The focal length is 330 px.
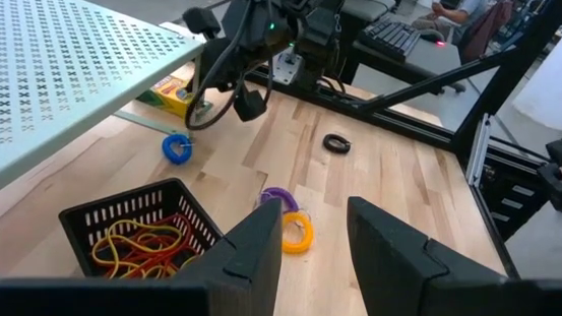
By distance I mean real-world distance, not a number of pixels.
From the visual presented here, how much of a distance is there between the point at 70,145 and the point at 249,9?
29.0cm

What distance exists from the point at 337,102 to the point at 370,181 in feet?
0.77

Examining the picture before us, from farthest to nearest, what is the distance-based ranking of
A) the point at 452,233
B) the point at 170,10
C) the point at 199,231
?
the point at 170,10
the point at 452,233
the point at 199,231

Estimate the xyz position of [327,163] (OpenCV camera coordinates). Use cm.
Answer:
(8.0, 0.9, 55.8)

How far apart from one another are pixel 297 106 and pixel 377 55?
1.479 feet

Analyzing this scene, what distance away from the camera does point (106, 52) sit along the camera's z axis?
13.03 inches

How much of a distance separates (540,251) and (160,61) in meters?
2.37

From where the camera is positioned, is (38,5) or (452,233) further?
(452,233)

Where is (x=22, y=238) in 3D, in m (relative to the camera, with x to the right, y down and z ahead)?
(-0.247, 0.077, 0.317)

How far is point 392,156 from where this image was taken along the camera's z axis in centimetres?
63.3

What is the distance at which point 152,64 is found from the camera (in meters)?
0.34

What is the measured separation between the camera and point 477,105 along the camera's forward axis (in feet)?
2.18

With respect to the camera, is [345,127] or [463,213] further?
[345,127]

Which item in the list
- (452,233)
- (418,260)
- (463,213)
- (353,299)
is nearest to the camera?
(418,260)

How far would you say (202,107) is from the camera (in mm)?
571

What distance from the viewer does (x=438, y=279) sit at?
0.06 metres

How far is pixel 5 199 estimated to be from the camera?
0.34 meters

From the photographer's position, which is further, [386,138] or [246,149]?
[386,138]

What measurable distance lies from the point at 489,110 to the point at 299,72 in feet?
1.31

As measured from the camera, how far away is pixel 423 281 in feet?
0.20

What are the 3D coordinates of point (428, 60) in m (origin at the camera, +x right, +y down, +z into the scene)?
(0.483, -0.320, 1.057)

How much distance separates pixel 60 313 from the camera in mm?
36

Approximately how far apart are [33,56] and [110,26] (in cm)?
11.6
